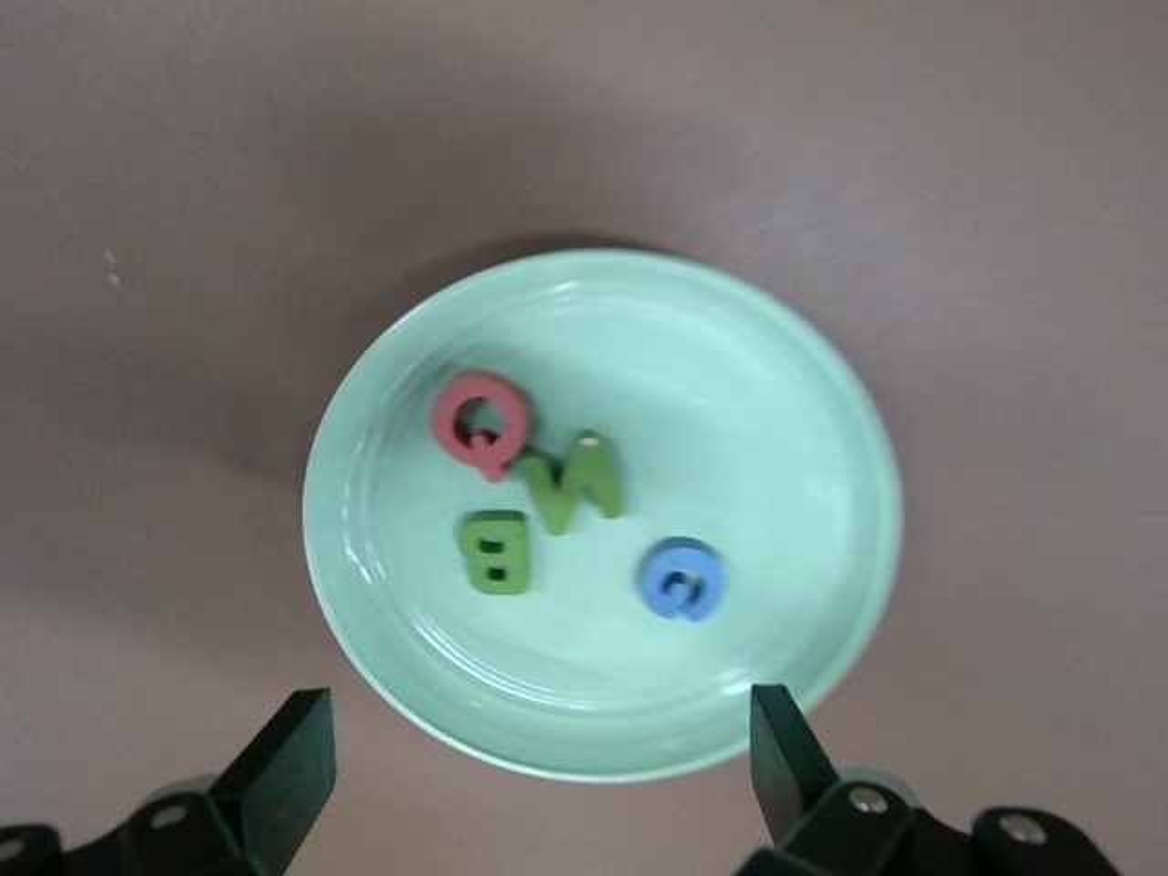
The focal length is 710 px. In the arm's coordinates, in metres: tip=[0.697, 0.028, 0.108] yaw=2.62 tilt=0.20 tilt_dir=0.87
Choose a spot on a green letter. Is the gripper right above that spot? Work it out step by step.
Green letter: pixel (590, 473)
Where the gripper would land: (564, 527)
Offset right in the picture ≈ 0.009 m
Offset up in the picture ≈ 0.021 m
Picture right, in the arm's axes = (cos(yaw), sin(yaw)) = (cos(2.62), sin(2.62)) = (-0.867, 0.498)
Picture up, in the arm's axes = (-sin(yaw), cos(yaw)) = (-0.498, -0.867)
Move = offset right × picture right + offset up × picture up = 0.009 × (-0.867, 0.498) + 0.021 × (-0.498, -0.867) = (-0.018, -0.014) m
Target = tip + move = (0.697, 0.028) + (-0.018, -0.014) = (0.679, 0.014) m
Distance to move = √((-0.018)² + (-0.014)²) = 0.023 m
Lined up (within 0.02 m)? 0.023 ≥ 0.02, so no
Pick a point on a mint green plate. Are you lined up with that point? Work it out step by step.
Mint green plate: pixel (743, 433)
Where the gripper would land: (564, 527)
Offset right in the picture ≈ 0.062 m
Offset up in the picture ≈ 0.035 m
Picture right, in the arm's axes = (cos(yaw), sin(yaw)) = (cos(2.62), sin(2.62)) = (-0.867, 0.498)
Picture up, in the arm's axes = (-sin(yaw), cos(yaw)) = (-0.498, -0.867)
Move = offset right × picture right + offset up × picture up = 0.062 × (-0.867, 0.498) + 0.035 × (-0.498, -0.867) = (-0.071, 0.001) m
Target = tip + move = (0.697, 0.028) + (-0.071, 0.001) = (0.626, 0.029) m
Distance to move = √((-0.071)² + 0.001²) = 0.071 m
Lined up (within 0.02 m)? 0.071 ≥ 0.02, so no
